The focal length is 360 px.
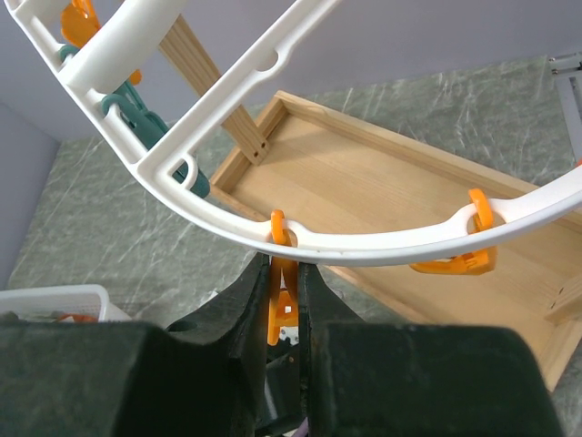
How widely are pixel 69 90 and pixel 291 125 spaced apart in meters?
0.54

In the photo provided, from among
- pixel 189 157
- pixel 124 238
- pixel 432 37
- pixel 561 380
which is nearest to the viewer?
pixel 189 157

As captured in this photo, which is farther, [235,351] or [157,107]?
[157,107]

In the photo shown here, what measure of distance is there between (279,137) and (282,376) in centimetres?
50.1

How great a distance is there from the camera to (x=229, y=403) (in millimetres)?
65

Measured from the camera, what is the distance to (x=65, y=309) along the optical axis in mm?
641

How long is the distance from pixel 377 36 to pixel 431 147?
0.702ft

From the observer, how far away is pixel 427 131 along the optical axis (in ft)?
1.96

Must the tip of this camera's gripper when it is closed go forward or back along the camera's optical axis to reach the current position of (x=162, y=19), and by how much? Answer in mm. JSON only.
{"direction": "forward", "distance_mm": 30}

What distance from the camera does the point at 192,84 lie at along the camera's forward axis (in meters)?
0.49

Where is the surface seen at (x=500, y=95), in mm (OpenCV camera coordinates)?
(332, -199, 580)

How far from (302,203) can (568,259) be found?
38.7 centimetres

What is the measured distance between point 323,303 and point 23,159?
1.05m

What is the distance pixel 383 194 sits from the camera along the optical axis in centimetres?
57.5

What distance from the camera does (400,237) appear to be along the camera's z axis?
11.1cm

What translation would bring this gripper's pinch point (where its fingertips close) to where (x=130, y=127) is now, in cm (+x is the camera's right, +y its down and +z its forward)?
(-7.4, -6.0, 1.8)

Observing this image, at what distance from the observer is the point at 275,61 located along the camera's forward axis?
15.2cm

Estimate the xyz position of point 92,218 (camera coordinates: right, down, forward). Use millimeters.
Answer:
(-456, 5, 786)

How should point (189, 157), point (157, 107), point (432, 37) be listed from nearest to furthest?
1. point (189, 157)
2. point (432, 37)
3. point (157, 107)

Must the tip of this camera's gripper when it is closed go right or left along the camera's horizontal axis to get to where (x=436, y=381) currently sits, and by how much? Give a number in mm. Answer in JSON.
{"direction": "right", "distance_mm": 17}

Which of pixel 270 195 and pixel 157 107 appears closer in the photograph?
pixel 270 195

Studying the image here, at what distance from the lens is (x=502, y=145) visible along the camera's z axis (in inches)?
21.55

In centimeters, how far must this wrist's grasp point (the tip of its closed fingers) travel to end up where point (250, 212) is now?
44.9

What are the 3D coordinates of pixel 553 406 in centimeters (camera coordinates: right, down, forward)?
(2.2, 1.6, 3.0)

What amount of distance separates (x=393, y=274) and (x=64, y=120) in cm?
86.0

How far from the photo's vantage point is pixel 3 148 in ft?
2.72

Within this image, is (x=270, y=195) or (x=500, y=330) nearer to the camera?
(x=500, y=330)
